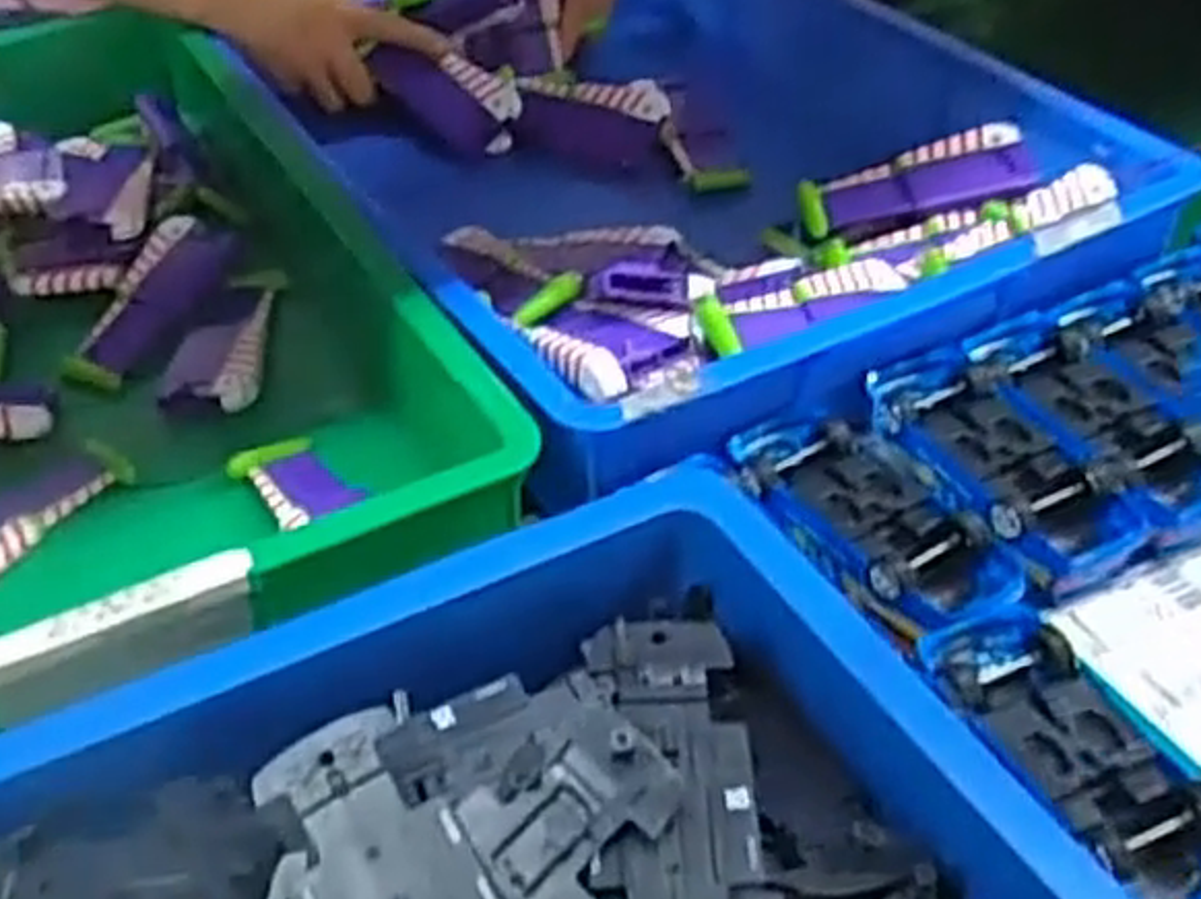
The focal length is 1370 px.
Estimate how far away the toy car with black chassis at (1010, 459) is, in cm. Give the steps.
Endpoints: (903, 363), (1118, 574)
Physical size ≈ 13.1 cm
Apparent size = √((1118 − 903)² + (574 − 363)²) = 301 px
Depth = focal length × physical size ÷ apparent size = 1370 × 13.1 ÷ 301 = 59.6 cm
